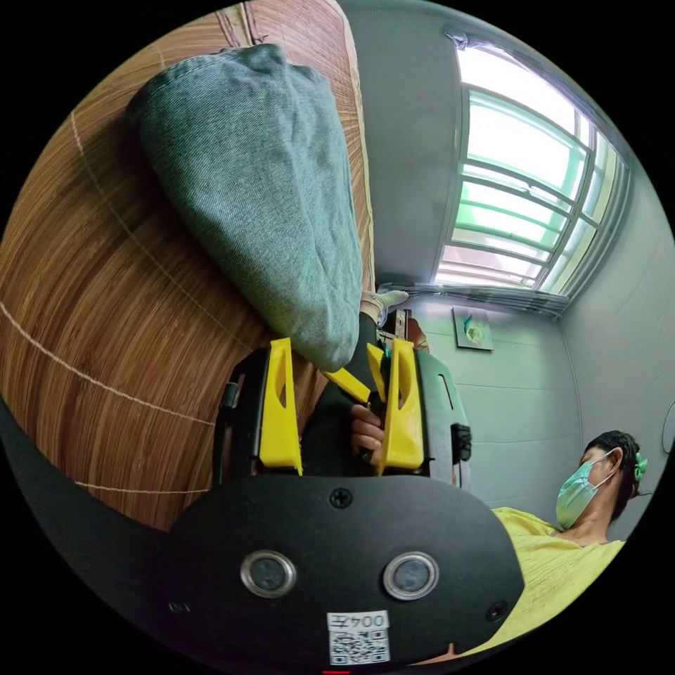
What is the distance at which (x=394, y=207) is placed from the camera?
4.312ft

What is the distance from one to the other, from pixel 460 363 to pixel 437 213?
55.51 inches

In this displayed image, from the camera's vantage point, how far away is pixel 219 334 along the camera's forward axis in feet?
0.354

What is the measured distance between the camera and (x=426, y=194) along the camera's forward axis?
116.9 cm

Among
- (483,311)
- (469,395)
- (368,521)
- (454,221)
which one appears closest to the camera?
(368,521)

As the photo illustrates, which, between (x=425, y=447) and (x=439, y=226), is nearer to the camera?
(x=425, y=447)

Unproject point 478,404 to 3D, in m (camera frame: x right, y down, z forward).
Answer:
(1.315, 0.575, 1.559)

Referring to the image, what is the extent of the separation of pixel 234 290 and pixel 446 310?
2.391m

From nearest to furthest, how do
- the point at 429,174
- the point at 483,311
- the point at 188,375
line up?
the point at 188,375 → the point at 429,174 → the point at 483,311

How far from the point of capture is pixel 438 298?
205.0cm

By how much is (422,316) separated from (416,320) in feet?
0.319

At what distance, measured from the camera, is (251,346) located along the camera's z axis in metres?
0.138

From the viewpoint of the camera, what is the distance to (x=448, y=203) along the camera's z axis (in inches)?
47.29

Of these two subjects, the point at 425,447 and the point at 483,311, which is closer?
the point at 425,447

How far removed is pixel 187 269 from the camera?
0.256ft

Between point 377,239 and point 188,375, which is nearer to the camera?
point 188,375

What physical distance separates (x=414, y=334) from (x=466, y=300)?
79.5cm

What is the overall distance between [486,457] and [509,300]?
1678 millimetres

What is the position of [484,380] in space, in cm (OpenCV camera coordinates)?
(144.0, 36.0, 165.4)

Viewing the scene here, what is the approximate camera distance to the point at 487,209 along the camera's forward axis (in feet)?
4.031

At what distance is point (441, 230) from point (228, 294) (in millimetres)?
1899

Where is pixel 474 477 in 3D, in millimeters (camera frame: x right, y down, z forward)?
(1180, 1166, 1247)

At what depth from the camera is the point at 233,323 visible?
118 millimetres
